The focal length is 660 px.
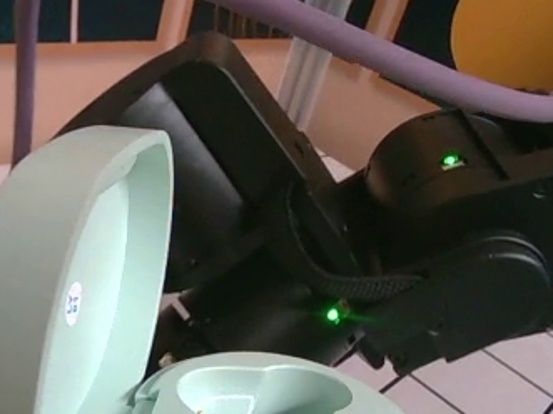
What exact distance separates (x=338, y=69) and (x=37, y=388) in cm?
90.8

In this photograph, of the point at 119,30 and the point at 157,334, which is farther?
the point at 119,30

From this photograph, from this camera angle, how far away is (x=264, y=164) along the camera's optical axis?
0.20m

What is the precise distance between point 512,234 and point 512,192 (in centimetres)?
1.2

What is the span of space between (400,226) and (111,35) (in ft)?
1.78

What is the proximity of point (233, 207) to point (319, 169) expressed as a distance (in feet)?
0.14

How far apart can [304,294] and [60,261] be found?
0.541 feet

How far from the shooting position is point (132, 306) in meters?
0.10

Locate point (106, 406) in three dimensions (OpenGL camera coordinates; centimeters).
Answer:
(-2.4, -2.8, -8.8)

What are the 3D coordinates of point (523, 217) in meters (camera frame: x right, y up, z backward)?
(0.072, -0.004, -0.197)

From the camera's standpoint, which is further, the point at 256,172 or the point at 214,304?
the point at 214,304

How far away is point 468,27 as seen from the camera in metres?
0.82

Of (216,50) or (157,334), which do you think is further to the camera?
(157,334)

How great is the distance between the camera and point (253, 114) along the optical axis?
0.19 meters

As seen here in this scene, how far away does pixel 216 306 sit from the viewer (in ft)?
0.73

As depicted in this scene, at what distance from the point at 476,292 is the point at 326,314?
0.164 ft

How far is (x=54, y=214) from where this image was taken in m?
0.06

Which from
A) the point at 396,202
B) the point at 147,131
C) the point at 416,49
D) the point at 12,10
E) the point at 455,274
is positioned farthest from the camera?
the point at 416,49

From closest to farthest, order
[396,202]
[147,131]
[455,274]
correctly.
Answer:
[147,131] → [455,274] → [396,202]

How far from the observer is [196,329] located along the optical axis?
0.22 meters

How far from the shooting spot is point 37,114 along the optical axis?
0.65 meters

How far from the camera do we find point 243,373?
0.322 feet

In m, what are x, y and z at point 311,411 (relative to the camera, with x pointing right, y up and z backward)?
(0.005, -0.031, -0.098)
